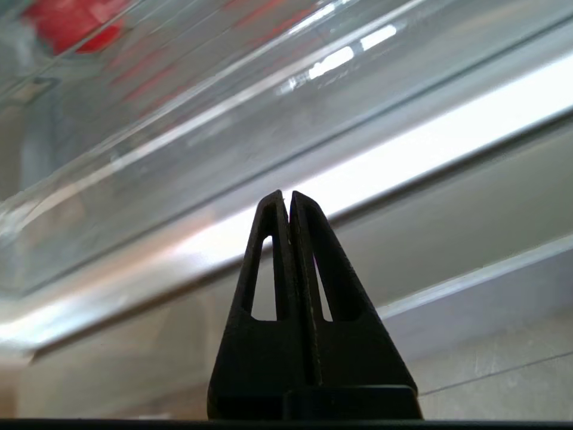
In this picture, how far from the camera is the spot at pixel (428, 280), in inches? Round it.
9 inches.
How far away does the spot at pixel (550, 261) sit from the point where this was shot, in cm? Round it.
22 centimeters.
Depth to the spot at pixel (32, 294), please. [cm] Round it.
24 centimeters.
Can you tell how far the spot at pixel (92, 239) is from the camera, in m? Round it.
0.23 meters.
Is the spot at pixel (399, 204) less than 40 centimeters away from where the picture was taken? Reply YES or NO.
YES.
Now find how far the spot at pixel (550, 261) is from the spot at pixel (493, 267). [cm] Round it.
3 centimeters.
